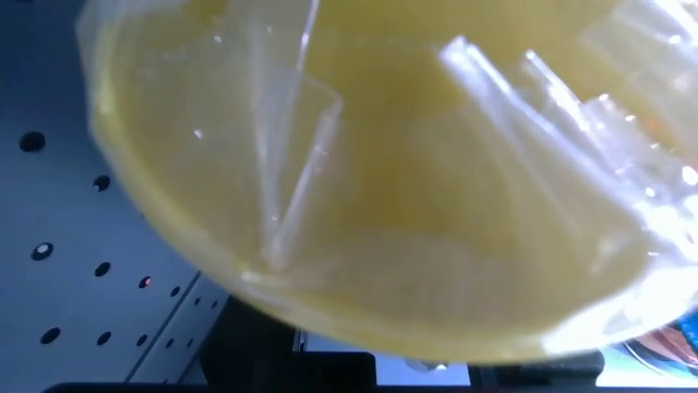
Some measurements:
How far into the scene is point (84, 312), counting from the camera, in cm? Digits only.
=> 12.7
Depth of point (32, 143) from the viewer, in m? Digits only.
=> 0.088
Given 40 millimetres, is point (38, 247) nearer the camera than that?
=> no
